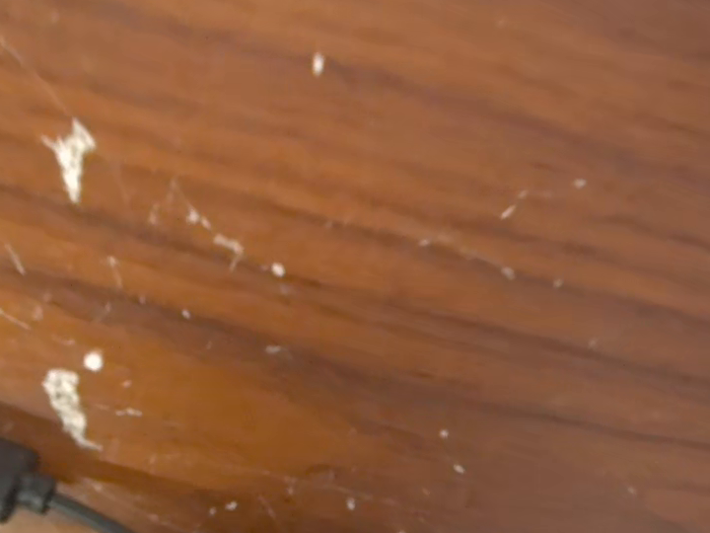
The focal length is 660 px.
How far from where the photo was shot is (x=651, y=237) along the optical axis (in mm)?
121

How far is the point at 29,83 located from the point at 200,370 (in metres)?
0.05

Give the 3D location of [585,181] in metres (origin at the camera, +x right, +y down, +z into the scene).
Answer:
(0.035, -0.011, 0.120)

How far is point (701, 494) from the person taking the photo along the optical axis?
0.12 metres

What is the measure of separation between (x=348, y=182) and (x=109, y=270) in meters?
0.04

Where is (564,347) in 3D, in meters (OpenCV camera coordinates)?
(0.032, 0.013, 0.115)

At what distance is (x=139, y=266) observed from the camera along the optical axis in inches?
4.14

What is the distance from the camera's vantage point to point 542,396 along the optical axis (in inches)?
4.46

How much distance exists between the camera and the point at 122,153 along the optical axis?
0.11 m

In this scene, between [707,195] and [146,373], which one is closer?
[146,373]

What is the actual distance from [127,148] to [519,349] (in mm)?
70

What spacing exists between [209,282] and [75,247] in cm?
2.3

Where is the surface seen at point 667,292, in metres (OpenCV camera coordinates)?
(0.048, 0.005, 0.120)

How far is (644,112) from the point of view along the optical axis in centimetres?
12.4

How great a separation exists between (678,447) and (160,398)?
0.08 m

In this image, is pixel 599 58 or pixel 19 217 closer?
pixel 19 217

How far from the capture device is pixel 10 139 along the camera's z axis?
4.11 inches

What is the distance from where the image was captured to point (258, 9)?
115mm

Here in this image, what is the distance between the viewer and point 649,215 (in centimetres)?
12.1
